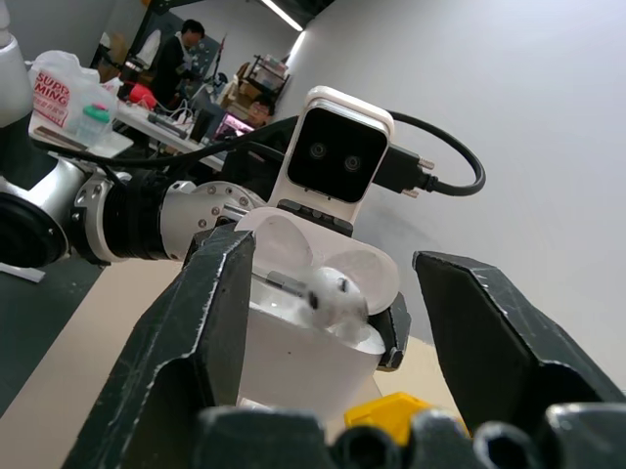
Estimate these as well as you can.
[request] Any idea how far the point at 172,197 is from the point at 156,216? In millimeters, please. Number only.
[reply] 18
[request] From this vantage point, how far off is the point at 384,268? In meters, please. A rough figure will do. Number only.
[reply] 0.12
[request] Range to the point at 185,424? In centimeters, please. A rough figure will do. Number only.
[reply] 7
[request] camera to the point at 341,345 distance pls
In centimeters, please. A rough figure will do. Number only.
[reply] 11
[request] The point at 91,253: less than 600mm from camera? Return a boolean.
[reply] true
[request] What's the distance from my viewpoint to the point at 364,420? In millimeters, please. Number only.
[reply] 381
